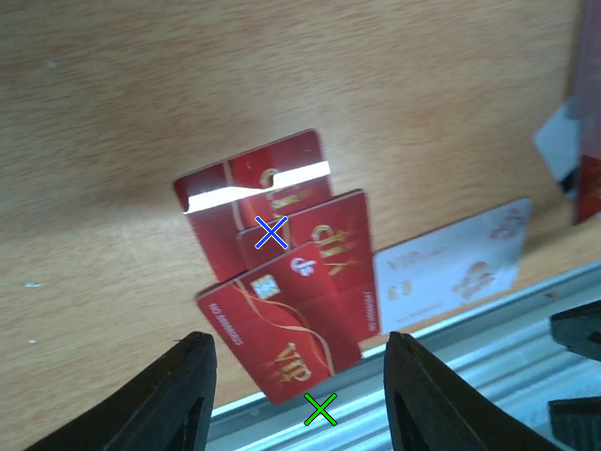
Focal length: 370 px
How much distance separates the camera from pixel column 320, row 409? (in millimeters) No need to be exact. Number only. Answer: 209
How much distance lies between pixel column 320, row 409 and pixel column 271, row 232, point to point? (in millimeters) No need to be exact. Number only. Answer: 125
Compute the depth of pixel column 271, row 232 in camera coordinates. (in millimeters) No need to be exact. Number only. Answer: 142
